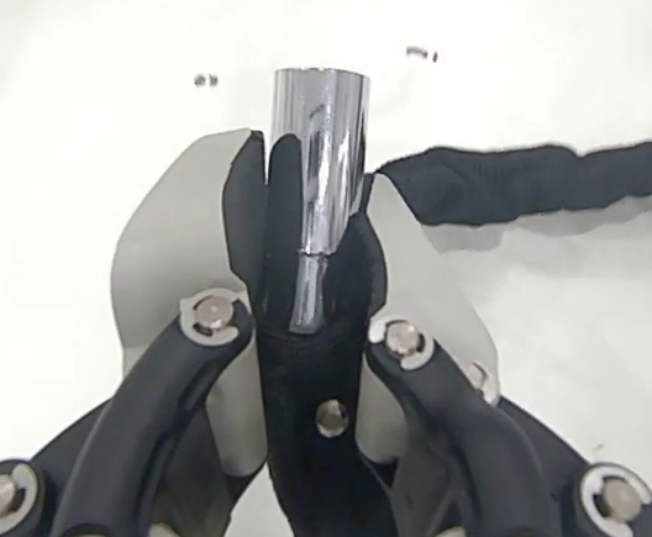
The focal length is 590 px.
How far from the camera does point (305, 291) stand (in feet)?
0.354

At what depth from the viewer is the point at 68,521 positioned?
6.7cm

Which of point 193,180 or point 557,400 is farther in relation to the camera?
point 557,400

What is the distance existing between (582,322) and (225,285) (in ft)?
0.404

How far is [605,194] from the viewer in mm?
175

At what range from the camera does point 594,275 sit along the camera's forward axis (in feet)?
0.592

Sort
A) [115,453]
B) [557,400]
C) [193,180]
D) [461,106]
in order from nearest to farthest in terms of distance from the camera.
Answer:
[115,453] → [193,180] → [557,400] → [461,106]

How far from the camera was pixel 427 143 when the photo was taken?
19.8 centimetres

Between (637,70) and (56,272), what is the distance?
212mm

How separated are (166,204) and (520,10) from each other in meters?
0.173

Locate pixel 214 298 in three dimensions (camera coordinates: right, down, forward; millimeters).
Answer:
(-17, 4, 90)

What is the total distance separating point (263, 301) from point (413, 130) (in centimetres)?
11.4

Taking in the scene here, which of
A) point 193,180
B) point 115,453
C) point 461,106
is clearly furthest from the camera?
point 461,106

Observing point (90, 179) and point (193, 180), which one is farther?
point (90, 179)

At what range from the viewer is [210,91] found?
0.213 meters

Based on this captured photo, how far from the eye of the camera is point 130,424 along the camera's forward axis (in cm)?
7.6

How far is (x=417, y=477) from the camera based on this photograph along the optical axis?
0.088 m

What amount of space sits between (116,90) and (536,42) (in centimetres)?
15.8

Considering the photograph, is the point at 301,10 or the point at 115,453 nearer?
the point at 115,453

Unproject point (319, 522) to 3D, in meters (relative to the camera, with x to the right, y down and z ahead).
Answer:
(-0.001, 0.049, 0.120)

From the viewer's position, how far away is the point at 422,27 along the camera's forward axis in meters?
0.213

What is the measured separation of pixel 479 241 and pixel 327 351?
0.094 m

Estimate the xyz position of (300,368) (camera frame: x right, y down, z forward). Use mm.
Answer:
(-5, 18, 111)
